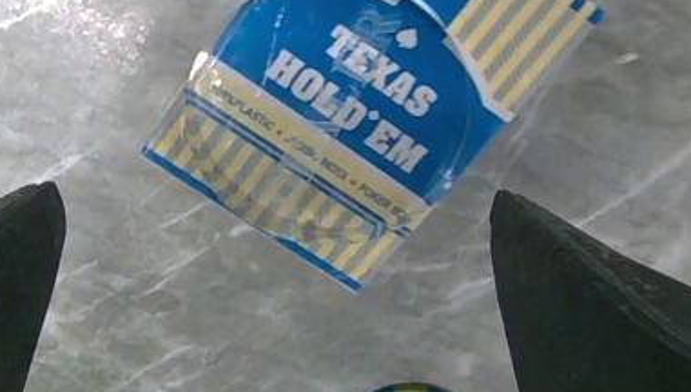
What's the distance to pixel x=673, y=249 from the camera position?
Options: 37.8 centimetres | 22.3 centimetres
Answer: 22.3 centimetres
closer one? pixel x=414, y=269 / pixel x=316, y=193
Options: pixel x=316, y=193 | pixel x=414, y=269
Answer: pixel x=316, y=193
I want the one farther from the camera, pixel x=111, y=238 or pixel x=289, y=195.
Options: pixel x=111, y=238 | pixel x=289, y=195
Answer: pixel x=111, y=238
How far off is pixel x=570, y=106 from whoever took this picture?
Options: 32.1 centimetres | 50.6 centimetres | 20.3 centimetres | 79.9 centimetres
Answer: 20.3 centimetres
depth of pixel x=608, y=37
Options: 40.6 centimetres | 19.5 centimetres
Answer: 19.5 centimetres
